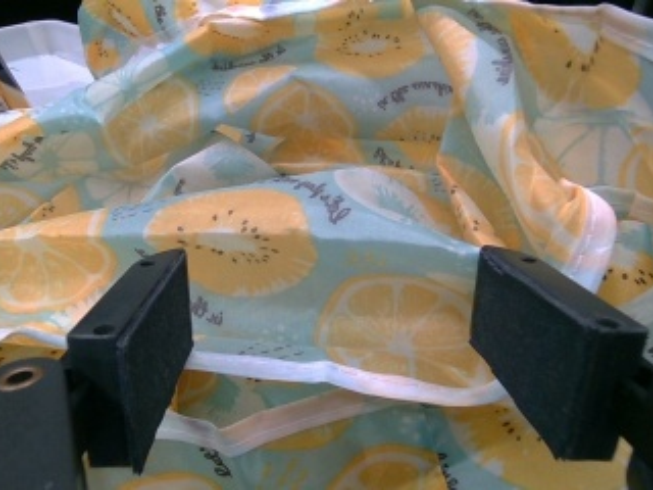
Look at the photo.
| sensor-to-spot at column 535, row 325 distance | 8 centimeters |
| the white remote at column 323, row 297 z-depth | not in the image |
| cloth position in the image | column 272, row 235 |
